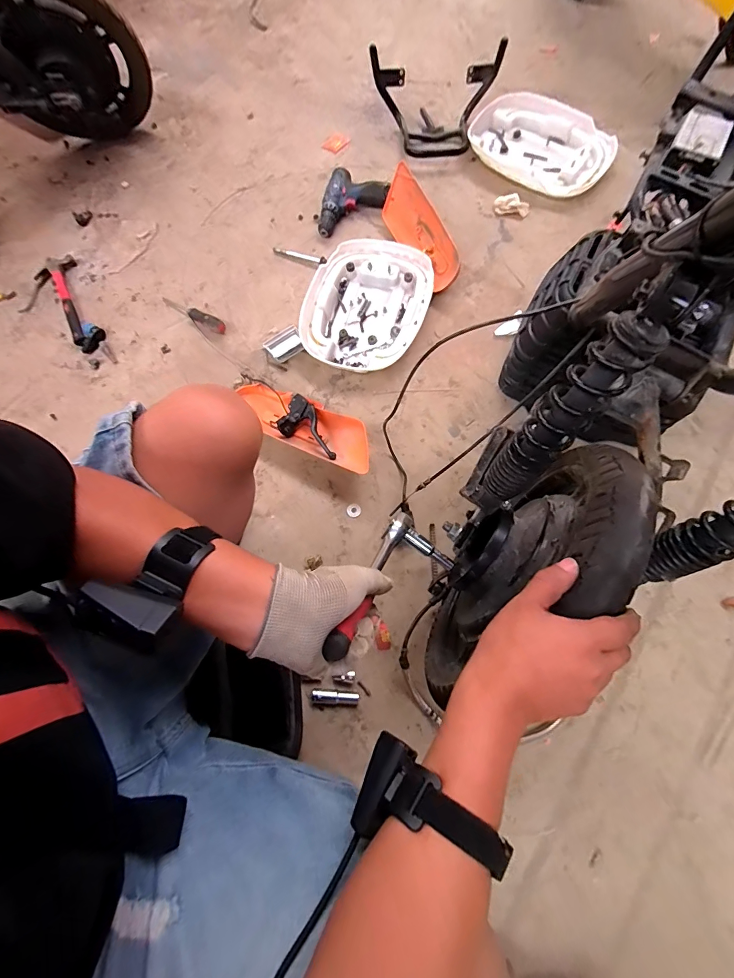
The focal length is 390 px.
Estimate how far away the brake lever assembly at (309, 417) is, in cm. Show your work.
Edge pixels: (275, 421), (335, 459)
True size across the view ≈ 14.7 cm
Size in the image = sqrt((335 - 275)^2 + (459 - 421)^2) = 71 px
Depth = focal length * true size / size in the image = 390 * 14.7 / 71 = 80.7 cm
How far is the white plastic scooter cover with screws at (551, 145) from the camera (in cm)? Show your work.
Edge pixels: (475, 114), (604, 175)
True size across the view ≈ 38.4 cm
Size in the image = sqrt((604 - 475)^2 + (175 - 114)^2) = 143 px
Depth = focal length * true size / size in the image = 390 * 38.4 / 143 = 104.7 cm
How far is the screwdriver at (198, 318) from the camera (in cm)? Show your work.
Edge pixels: (163, 300), (226, 327)
True size across the view ≈ 16.1 cm
Size in the image = sqrt((226 - 163)^2 + (327 - 300)^2) = 69 px
Depth = focal length * true size / size in the image = 390 * 16.1 / 69 = 91.0 cm
